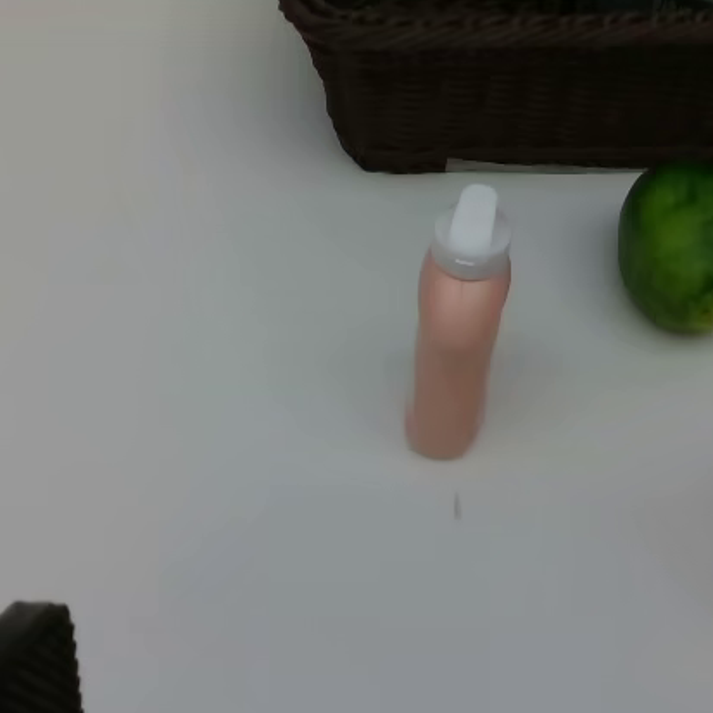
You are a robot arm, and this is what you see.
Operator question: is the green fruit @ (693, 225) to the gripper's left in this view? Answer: no
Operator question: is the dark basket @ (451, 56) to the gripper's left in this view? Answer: no
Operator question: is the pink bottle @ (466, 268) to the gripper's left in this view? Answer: no
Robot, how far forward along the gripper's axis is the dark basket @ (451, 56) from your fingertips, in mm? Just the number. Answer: 371
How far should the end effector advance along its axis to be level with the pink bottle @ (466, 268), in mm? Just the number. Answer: 233
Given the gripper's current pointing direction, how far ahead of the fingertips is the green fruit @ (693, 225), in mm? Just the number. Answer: 318
